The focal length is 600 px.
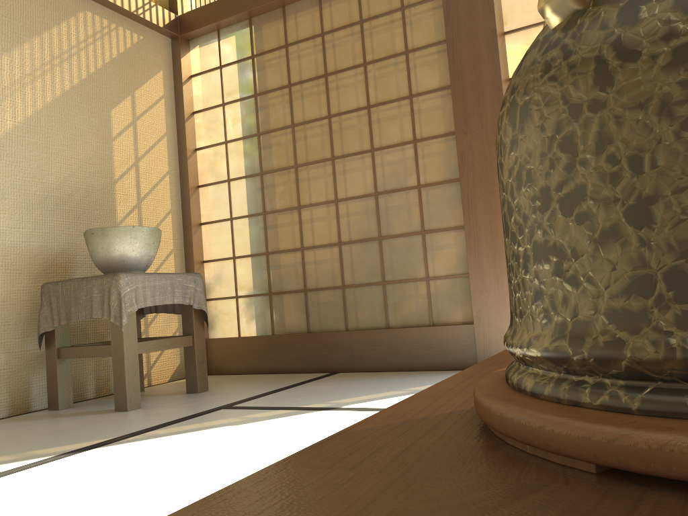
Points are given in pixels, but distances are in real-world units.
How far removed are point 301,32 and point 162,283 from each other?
5.90ft

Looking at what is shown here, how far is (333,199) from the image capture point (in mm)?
3465

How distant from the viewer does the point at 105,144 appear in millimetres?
3390

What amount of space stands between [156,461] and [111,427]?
666 mm

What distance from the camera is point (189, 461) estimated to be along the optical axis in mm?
1579

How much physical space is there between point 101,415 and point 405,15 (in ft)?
8.33

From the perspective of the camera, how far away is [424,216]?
126 inches

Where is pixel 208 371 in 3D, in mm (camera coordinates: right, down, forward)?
(-864, 722, 3802)

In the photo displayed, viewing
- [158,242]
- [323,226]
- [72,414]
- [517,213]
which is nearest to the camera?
[517,213]

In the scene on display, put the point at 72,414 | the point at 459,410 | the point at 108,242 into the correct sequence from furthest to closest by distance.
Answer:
the point at 108,242, the point at 72,414, the point at 459,410

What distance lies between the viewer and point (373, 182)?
3350mm

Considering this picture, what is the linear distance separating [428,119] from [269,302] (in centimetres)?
143

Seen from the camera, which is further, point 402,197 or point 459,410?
point 402,197

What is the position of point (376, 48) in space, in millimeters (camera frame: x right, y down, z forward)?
(184, -1181, 3362)

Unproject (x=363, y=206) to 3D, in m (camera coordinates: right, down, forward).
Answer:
(0.11, -0.29, 3.38)

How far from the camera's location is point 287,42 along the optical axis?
3.64 metres

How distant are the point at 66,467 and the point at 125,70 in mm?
2648

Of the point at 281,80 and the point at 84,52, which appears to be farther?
the point at 281,80

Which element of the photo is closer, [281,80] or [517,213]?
[517,213]

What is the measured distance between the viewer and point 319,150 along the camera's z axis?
11.5ft

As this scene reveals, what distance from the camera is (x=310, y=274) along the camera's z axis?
3.52m

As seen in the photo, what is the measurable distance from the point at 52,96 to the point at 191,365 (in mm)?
1585

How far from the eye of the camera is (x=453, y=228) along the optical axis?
10.2 feet
